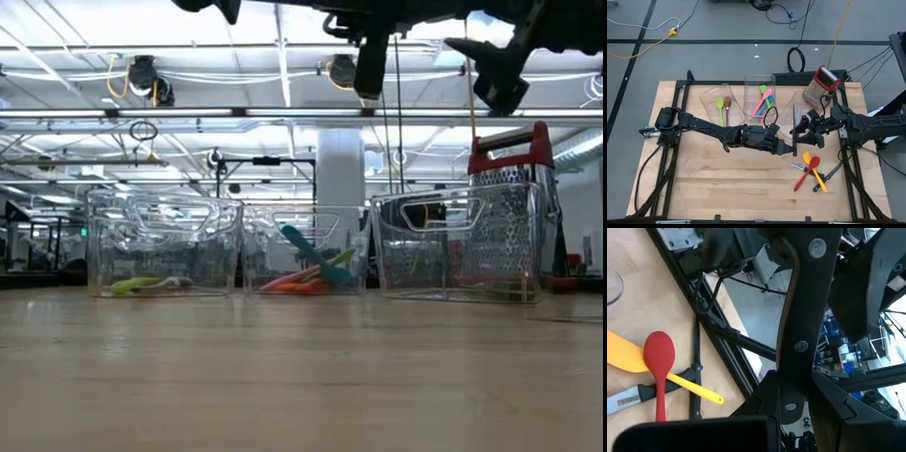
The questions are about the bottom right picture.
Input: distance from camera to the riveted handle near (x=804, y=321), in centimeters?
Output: around 8.4 centimeters
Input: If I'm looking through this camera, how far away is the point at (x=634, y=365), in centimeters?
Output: around 27.5 centimeters
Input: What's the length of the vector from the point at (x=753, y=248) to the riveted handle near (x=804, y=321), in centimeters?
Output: around 33.1 centimeters
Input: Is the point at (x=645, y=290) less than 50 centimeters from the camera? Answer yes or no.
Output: yes
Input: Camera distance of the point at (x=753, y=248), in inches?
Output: around 14.7 inches
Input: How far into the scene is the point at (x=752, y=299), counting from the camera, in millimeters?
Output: around 3036 millimeters
